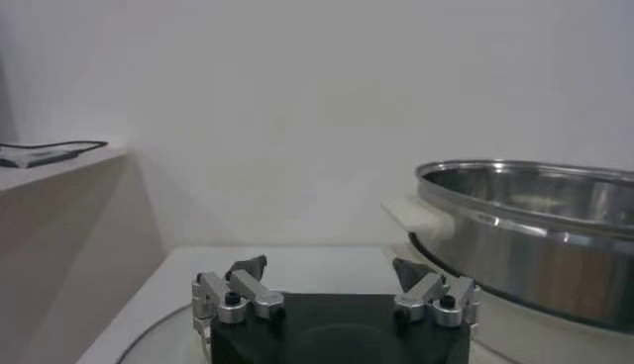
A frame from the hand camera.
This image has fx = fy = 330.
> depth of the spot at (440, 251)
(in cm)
Around 30.3 centimeters.
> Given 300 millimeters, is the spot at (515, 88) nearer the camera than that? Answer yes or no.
no
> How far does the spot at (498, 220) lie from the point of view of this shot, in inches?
Maybe 9.8 inches.
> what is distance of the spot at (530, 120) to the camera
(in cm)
Depth: 63.5 centimeters.
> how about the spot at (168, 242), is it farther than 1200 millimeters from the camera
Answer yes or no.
no
